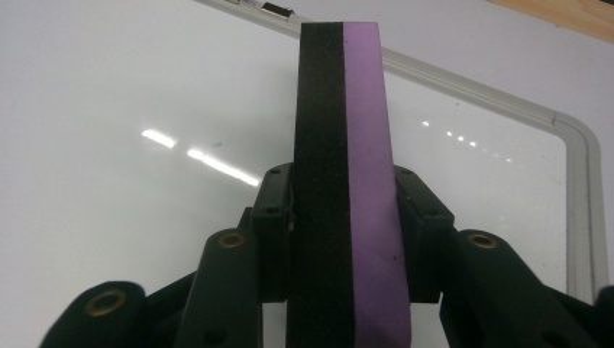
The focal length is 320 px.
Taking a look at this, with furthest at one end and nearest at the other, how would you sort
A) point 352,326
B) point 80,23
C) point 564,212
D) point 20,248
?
point 80,23 > point 564,212 > point 20,248 > point 352,326

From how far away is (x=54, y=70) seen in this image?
6.39 inches

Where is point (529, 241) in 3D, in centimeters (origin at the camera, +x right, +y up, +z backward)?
(10.4, -3.2, -14.6)

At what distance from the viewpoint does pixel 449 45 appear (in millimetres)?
214

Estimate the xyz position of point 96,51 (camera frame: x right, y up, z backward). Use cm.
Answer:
(-11.4, 6.7, -17.0)

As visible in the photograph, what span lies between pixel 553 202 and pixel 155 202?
0.191 metres

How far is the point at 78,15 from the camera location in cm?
18.0

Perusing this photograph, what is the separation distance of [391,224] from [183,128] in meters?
0.121

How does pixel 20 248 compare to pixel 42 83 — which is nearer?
pixel 20 248

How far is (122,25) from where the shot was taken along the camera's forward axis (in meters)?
0.180

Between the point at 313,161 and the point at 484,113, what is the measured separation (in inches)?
5.63

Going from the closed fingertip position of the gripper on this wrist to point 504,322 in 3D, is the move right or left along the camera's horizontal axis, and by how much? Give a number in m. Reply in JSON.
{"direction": "right", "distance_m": 0.019}

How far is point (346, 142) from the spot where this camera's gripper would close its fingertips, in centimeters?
3.6

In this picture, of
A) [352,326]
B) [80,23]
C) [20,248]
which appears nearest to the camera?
[352,326]

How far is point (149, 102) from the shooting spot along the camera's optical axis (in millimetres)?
159

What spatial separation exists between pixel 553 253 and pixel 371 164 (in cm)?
12.7

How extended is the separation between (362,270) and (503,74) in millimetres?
203

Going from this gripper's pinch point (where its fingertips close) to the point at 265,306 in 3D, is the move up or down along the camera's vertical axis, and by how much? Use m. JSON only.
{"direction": "down", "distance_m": 0.041}

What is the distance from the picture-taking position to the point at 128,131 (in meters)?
0.151

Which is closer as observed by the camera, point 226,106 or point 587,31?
point 226,106

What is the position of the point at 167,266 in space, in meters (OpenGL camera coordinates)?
(-0.056, -0.037, -0.126)

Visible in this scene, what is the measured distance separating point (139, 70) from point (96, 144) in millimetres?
47

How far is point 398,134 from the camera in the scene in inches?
6.50

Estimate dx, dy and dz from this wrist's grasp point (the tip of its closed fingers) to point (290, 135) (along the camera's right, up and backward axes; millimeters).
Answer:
(-17, 26, -46)

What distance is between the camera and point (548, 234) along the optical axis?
0.149m

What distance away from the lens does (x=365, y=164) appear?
76mm

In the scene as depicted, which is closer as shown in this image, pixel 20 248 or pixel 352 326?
pixel 352 326
